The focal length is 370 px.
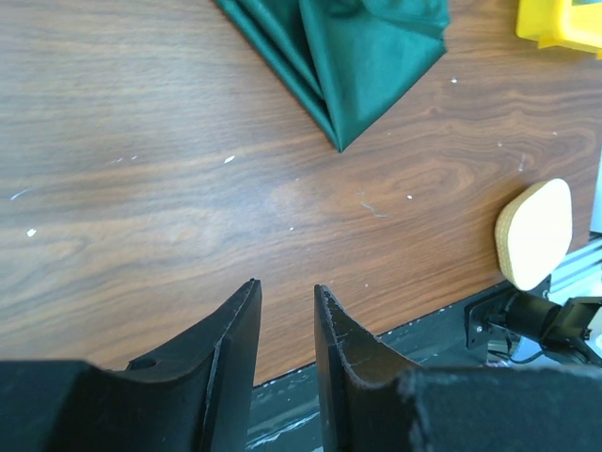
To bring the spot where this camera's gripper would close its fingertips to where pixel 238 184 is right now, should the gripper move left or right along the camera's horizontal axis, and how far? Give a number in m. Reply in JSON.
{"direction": "left", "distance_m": 0.051}

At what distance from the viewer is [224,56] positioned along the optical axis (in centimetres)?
28.9

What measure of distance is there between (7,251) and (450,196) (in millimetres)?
437

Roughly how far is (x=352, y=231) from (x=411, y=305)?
0.15m

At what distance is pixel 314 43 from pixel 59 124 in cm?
20.4

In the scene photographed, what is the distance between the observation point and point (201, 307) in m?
0.33

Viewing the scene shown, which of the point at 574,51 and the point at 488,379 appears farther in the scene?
the point at 574,51

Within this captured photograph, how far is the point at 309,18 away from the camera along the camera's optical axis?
0.995ft

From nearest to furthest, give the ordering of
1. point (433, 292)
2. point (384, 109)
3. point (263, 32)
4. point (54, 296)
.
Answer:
point (54, 296), point (263, 32), point (384, 109), point (433, 292)

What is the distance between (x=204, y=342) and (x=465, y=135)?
440 millimetres

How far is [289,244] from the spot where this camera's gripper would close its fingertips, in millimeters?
207

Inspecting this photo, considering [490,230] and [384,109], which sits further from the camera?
[490,230]

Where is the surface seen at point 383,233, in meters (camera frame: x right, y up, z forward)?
(0.085, -0.004, 0.411)

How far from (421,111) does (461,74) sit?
0.07 m

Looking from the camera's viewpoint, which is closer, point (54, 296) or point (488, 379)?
point (488, 379)

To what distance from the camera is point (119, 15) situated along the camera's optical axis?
9.84 inches

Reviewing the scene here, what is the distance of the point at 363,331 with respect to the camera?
95 millimetres

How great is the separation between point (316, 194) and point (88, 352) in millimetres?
235

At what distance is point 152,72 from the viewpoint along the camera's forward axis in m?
0.27

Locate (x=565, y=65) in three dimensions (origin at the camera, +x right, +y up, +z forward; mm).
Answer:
(366, 231, 512)

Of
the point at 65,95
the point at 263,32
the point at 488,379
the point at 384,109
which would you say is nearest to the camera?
the point at 488,379

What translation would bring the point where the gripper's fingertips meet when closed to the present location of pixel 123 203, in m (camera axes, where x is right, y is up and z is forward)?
(-0.131, 0.044, 0.129)

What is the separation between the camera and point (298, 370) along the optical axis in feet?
1.29

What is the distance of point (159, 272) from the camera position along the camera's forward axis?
0.30m

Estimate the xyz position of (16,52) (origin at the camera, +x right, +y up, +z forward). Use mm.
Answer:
(-183, 111, 228)

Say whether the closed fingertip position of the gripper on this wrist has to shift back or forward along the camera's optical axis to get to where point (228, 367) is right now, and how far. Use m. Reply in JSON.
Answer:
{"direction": "back", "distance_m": 0.067}

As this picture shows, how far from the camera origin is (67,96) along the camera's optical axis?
24.6cm
